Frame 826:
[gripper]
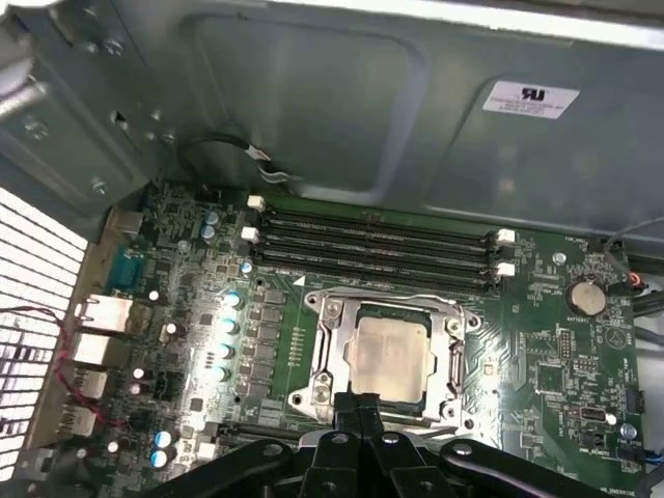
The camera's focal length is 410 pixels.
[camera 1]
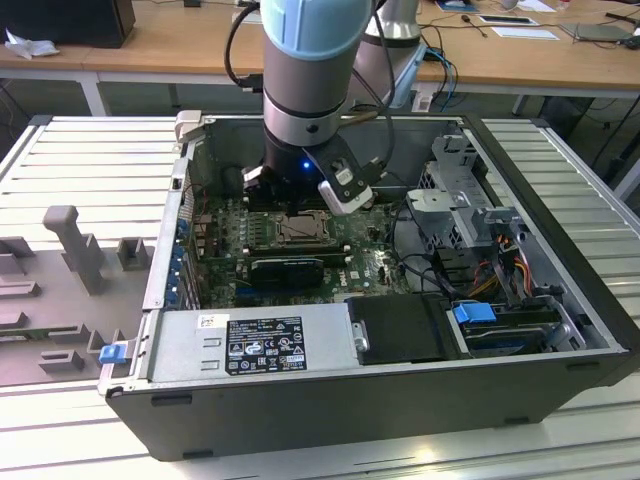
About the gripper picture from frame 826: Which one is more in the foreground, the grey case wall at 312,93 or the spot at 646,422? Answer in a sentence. Of the two, the grey case wall at 312,93 and the spot at 646,422, the one nearest the camera is the grey case wall at 312,93.
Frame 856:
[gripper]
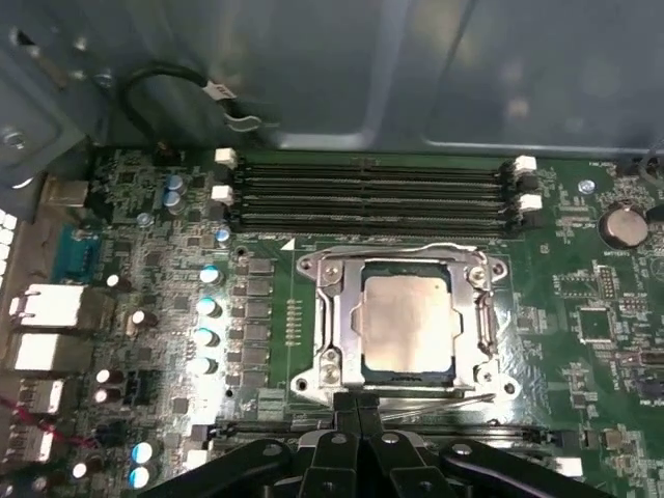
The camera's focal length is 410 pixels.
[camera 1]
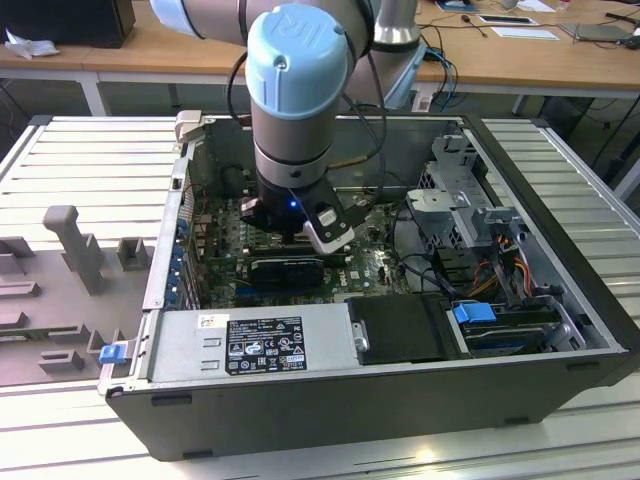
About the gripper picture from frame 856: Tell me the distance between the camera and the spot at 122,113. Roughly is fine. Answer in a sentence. The camera is separated from the spot at 122,113 by 185 mm.
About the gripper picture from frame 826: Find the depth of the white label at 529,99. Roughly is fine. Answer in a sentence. From where the picture was taken, the white label at 529,99 is about 153 mm away.
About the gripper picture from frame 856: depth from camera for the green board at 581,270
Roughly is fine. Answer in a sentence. The green board at 581,270 is at a depth of 203 mm.
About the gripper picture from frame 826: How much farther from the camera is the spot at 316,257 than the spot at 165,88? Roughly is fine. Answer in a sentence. The depth offset of the spot at 316,257 relative to the spot at 165,88 is 71 mm.
